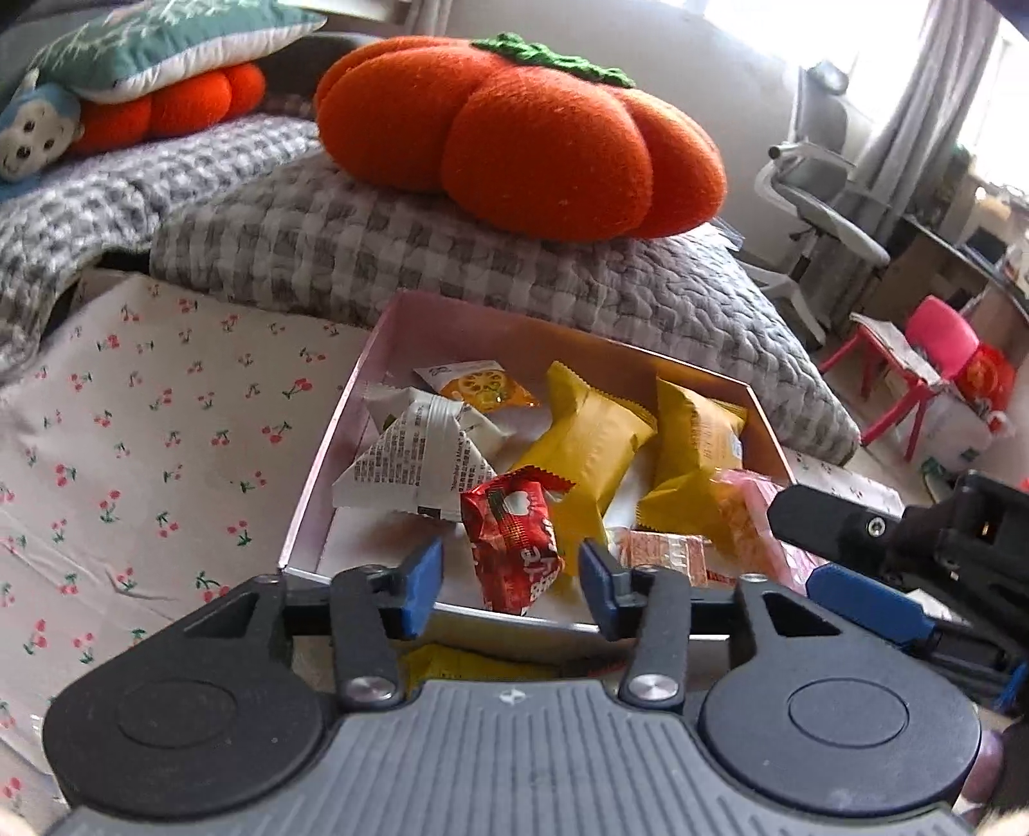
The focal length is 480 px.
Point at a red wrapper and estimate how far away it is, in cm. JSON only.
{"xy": [505, 515], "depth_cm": 16.7}
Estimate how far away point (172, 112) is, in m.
0.355
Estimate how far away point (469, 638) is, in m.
0.157
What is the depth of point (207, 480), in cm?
20.1
